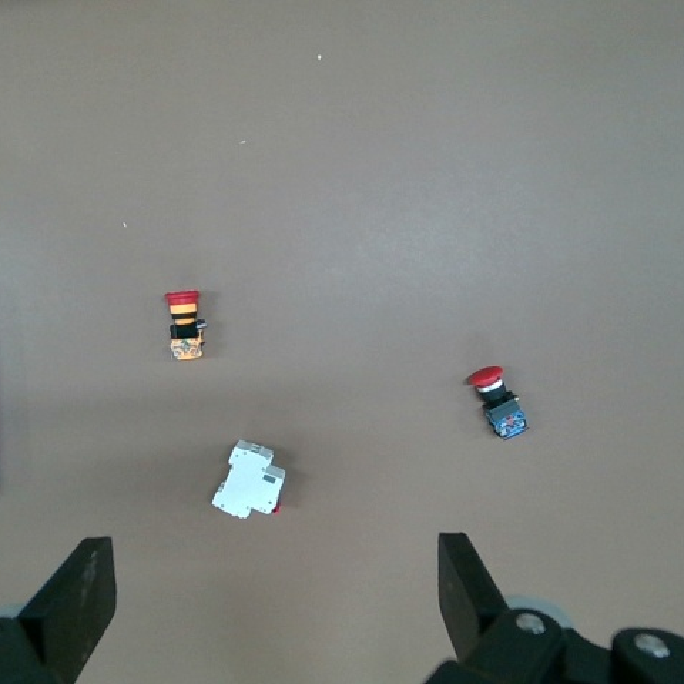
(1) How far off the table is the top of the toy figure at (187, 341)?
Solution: approximately 3.1 cm
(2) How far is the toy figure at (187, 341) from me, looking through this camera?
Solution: approximately 62.1 cm
